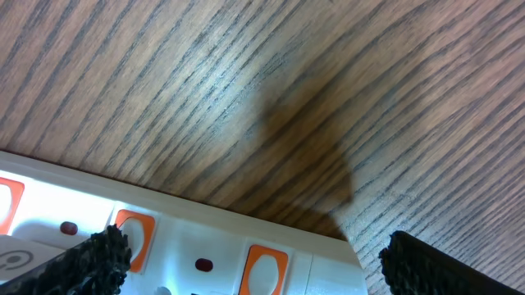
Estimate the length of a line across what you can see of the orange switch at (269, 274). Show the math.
True size ≈ 1.5 cm
Endpoints: (245, 268), (284, 278)
Size in pixels = √((284 − 245)² + (278 − 268)²) = 40 px
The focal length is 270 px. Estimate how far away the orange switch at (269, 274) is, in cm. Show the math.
Distance = focal length × true size / size in pixels = 270 × 1.5 / 40 = 10.1 cm
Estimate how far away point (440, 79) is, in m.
0.105
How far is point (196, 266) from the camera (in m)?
0.100
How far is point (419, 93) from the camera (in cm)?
10.6
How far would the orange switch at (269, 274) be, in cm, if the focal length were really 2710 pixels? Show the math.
Distance = focal length × true size / size in pixels = 2710 × 1.5 / 40 = 101.6 cm
